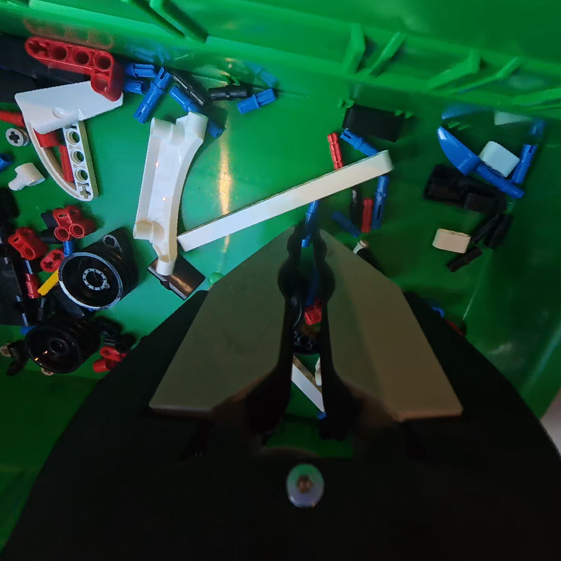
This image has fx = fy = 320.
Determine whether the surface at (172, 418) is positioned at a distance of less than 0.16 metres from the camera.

Yes.

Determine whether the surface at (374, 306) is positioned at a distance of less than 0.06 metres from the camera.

No.

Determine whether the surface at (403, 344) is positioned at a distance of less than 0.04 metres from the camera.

No.

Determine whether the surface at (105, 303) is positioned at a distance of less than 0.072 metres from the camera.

No.

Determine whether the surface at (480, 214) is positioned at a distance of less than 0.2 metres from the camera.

Yes.

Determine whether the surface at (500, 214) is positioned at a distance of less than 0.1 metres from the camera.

No.

